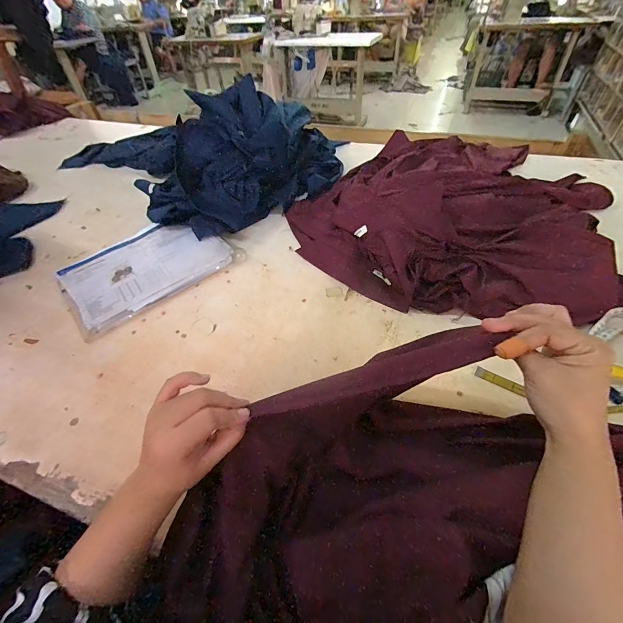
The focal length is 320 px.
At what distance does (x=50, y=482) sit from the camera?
411 millimetres

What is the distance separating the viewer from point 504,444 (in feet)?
1.239

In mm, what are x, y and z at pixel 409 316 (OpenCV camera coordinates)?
(169, 8, 558)

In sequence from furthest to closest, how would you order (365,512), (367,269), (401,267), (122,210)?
1. (122,210)
2. (367,269)
3. (401,267)
4. (365,512)

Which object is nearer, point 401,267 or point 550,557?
point 550,557

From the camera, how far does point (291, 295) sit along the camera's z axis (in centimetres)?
61.7

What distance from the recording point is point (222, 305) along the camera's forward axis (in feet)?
1.996

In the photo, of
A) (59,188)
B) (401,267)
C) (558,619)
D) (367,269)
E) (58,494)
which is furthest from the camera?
(59,188)

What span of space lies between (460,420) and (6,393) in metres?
0.672

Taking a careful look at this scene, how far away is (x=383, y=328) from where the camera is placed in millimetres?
545

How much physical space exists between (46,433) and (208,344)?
246 mm

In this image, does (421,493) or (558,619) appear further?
(421,493)

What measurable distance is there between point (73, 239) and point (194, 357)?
546 millimetres

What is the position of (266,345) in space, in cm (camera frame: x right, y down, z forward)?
(-7.4, 5.6, 53.6)

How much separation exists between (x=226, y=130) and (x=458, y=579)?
860 mm

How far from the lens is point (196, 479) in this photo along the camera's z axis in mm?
283

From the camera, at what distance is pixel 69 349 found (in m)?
0.550

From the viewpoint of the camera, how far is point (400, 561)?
307mm

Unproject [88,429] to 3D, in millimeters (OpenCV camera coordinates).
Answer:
(-314, 166, 455)

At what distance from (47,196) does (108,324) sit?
2.422ft

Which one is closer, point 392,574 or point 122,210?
point 392,574

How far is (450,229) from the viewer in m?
0.603

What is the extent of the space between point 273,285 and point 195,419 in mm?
412
